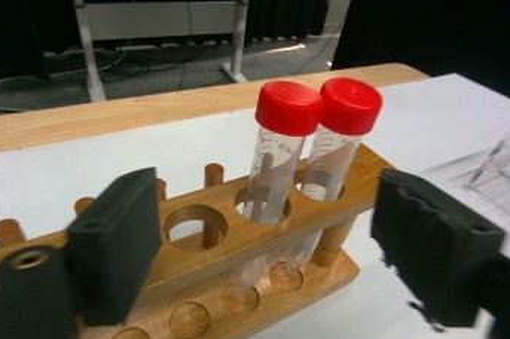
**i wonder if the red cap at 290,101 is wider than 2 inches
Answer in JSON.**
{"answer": false}

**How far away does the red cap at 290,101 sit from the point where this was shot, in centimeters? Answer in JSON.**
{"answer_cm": 9.9}

